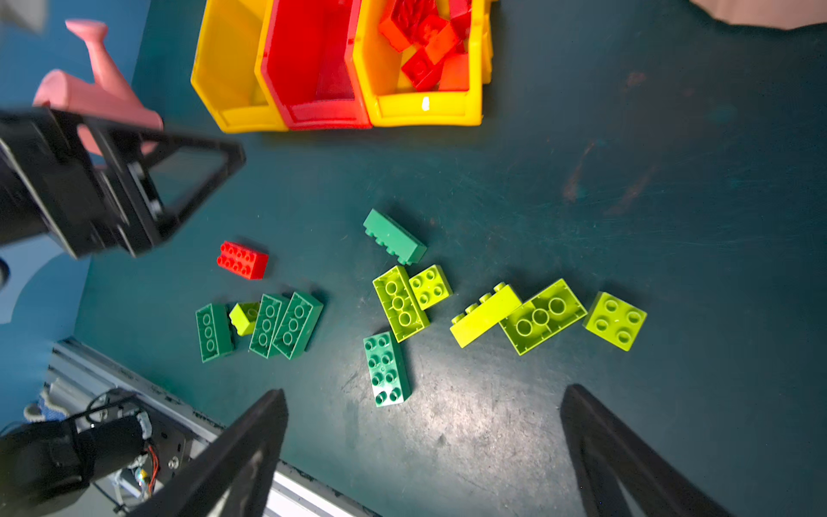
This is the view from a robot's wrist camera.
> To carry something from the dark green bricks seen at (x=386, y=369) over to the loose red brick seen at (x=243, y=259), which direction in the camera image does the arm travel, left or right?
left
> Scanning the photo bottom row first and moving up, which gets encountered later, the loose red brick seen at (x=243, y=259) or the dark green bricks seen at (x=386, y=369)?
the loose red brick
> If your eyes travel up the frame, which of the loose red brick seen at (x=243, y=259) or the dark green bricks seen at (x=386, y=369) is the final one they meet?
the loose red brick
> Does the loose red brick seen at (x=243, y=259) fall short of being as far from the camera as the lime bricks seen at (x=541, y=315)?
no
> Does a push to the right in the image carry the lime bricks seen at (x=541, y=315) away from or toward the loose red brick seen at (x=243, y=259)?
away from
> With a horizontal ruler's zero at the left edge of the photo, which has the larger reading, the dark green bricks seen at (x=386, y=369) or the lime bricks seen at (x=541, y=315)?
the lime bricks
